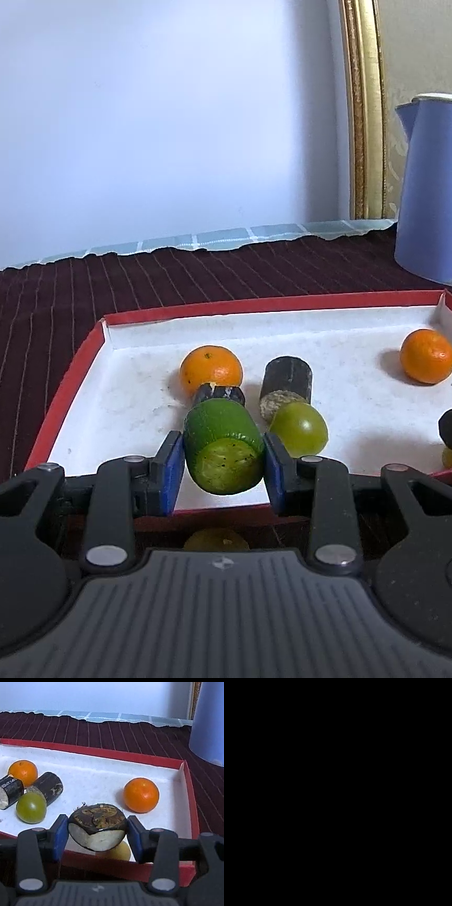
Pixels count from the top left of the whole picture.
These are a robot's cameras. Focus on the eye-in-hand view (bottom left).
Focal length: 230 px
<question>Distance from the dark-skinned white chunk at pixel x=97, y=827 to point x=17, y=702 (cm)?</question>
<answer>102.9 centimetres</answer>
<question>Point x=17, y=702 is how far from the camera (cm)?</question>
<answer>94.4 centimetres</answer>
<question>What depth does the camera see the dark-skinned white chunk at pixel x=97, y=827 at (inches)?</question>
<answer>5.1 inches</answer>
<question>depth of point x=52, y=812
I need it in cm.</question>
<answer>26.3 centimetres</answer>
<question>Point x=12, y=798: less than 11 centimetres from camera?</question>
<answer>No</answer>
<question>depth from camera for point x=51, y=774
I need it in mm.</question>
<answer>269 millimetres</answer>
